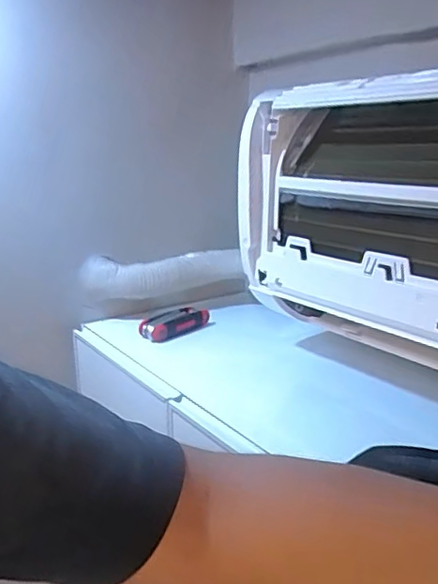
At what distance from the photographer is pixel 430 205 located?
0.46 metres

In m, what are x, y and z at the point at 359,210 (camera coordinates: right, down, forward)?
(0.128, -0.074, 0.520)

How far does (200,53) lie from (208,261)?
323 mm

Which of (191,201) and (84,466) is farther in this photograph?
(191,201)

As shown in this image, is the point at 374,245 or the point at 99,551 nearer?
the point at 99,551

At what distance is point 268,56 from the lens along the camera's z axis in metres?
0.80

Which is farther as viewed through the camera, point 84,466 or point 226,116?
point 226,116

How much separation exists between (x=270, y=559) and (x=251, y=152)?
0.43 meters

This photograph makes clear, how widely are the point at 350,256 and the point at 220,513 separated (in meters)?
0.31

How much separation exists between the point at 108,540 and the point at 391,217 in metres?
0.36

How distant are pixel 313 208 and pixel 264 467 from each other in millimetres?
315

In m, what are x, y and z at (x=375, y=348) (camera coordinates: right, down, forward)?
(0.172, 0.063, 0.618)

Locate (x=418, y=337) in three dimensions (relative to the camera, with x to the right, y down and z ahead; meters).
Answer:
(0.169, 0.040, 0.479)

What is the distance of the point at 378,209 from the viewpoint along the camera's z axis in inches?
19.79

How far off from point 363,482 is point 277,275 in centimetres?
32.6

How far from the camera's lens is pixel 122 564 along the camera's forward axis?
0.27 meters

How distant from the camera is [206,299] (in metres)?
0.90

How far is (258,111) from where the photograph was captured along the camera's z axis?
1.917 feet

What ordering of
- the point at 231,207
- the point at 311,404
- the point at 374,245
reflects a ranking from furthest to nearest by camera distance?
the point at 231,207, the point at 311,404, the point at 374,245

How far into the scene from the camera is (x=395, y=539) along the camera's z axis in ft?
0.94

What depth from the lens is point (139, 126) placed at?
1074 millimetres

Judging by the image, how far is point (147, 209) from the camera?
4.097ft

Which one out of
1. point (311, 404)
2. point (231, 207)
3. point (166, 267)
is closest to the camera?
point (311, 404)
